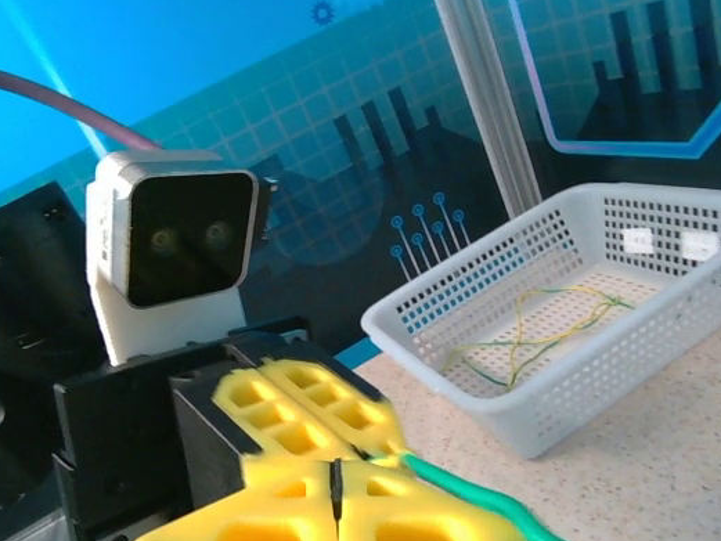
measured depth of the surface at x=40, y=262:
20.3 centimetres
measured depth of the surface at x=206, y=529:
6.6 centimetres
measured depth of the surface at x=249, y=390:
15.3 centimetres
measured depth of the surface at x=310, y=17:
69.0 centimetres
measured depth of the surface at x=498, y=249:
67.4 centimetres
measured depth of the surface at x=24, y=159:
61.2 centimetres
